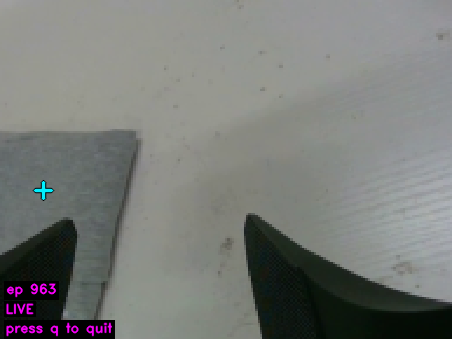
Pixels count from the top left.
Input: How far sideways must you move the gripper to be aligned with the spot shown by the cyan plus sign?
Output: 4.1 in to the left
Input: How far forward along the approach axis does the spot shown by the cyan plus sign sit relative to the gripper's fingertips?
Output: about 4.8 in
